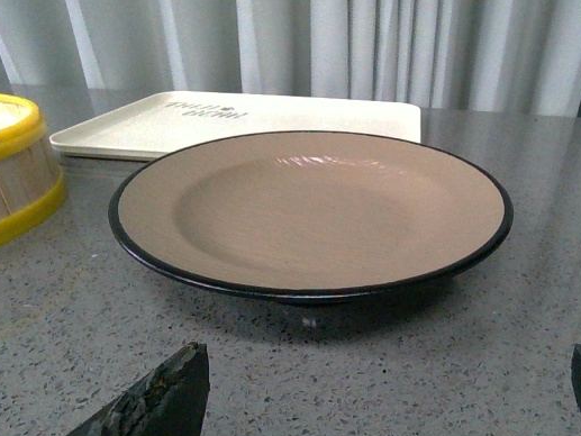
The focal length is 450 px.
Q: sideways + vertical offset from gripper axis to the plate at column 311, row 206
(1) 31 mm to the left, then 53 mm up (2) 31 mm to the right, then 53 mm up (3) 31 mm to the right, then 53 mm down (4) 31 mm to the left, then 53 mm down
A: (4) 31 mm to the left, then 53 mm down
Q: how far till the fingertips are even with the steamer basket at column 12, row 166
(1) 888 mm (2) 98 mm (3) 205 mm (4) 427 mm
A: (3) 205 mm
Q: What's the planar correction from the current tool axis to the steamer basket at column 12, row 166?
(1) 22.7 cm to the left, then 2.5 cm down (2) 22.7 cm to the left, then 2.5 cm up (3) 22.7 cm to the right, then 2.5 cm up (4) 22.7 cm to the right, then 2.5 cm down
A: (1) 22.7 cm to the left, then 2.5 cm down
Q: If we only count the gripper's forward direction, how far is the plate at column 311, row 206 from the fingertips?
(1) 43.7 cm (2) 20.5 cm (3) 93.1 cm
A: (2) 20.5 cm
